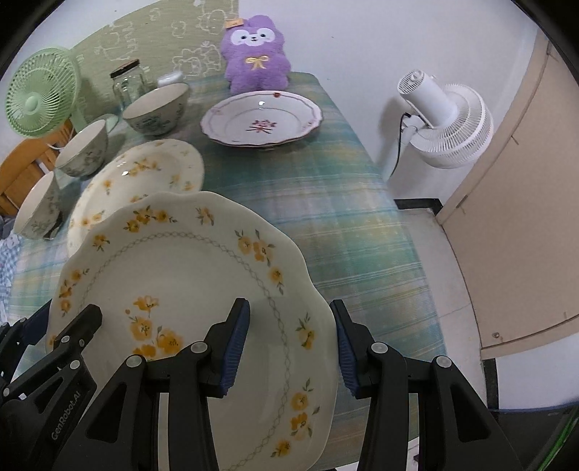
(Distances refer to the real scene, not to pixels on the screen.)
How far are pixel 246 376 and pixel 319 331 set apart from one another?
5.3 cm

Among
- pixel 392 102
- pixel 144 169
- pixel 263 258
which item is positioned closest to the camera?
pixel 263 258

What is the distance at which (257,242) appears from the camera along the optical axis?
125mm

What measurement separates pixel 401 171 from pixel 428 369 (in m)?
1.011

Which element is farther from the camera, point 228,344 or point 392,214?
point 392,214

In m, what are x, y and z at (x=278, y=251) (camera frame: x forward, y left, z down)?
(0.118, 0.005, 0.002)

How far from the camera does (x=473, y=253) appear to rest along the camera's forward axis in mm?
871

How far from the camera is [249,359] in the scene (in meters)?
0.115

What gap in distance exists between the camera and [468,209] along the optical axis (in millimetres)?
864

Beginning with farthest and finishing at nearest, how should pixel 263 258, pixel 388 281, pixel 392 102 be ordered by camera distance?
1. pixel 392 102
2. pixel 388 281
3. pixel 263 258

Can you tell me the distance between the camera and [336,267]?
0.669ft

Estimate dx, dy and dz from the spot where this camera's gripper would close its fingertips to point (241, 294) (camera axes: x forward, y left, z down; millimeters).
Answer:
(0, 29, -9)

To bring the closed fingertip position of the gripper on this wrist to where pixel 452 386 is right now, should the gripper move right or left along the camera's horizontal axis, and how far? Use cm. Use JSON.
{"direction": "right", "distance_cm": 5.5}

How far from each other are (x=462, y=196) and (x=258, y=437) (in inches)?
50.31

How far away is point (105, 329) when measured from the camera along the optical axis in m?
0.116

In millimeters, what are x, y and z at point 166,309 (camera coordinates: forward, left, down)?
(129, 81, 41)

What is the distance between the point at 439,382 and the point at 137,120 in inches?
16.15

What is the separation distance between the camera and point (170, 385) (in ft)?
0.177

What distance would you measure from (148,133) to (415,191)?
1.181 m

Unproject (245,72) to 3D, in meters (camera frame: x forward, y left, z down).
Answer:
(0.328, 0.083, -0.340)

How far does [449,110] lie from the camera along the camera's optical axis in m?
0.370

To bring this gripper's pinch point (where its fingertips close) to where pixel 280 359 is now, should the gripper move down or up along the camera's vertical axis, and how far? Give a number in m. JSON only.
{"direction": "down", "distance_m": 0.023}

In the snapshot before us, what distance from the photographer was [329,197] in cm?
24.3

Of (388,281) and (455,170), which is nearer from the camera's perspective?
(388,281)

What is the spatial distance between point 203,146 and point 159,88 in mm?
190

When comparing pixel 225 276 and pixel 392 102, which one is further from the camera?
pixel 392 102

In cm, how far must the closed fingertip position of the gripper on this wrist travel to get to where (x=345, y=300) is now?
7.9
